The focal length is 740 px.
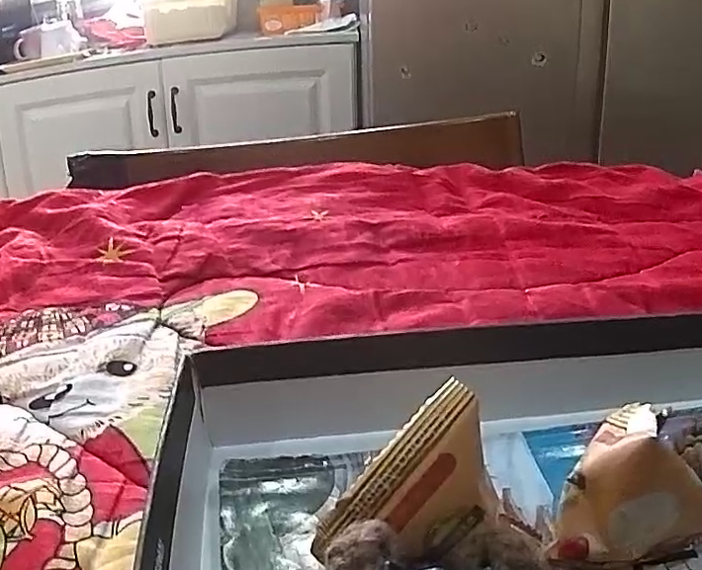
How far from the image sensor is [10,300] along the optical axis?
399mm

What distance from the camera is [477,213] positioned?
485 mm

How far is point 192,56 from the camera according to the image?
166.4 cm

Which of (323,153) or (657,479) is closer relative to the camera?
(657,479)

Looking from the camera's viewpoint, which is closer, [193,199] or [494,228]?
[494,228]

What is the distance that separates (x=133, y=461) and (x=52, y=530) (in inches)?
1.76

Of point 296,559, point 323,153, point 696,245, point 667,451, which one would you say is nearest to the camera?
point 667,451

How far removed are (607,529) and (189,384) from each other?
14.4 cm

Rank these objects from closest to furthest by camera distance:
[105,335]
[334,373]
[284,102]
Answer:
[334,373] → [105,335] → [284,102]

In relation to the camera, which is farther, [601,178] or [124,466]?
[601,178]

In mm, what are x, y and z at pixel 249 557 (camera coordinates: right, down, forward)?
(-31, 78, 203)

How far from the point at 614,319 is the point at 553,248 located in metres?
0.168

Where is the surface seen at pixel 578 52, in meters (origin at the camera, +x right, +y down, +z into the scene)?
(0.419, -0.458, 1.321)

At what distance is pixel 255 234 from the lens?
457 mm

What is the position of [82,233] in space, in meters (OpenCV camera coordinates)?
(-0.180, -0.039, 0.472)

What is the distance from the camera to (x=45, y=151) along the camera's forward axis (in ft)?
5.632

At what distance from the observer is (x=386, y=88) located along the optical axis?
1.352m

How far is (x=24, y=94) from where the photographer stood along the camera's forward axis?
166.2cm

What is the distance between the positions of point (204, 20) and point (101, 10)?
1.195 ft

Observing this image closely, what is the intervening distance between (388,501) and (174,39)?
1761 mm

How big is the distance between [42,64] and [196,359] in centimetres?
167.7

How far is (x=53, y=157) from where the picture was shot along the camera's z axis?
5.655ft

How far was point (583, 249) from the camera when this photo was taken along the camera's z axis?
427 mm
